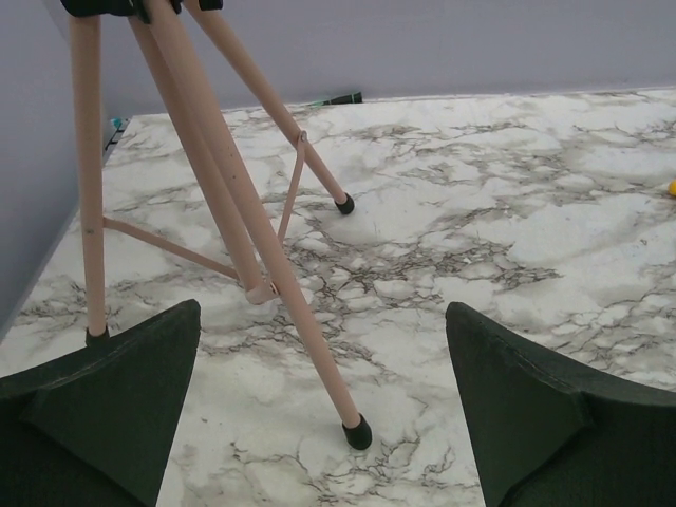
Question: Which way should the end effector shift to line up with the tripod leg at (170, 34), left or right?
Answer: left

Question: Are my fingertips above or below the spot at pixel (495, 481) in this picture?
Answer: above

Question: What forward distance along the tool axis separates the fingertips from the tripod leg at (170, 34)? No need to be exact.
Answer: 10 centimeters

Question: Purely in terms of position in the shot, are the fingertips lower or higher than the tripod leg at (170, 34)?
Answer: lower

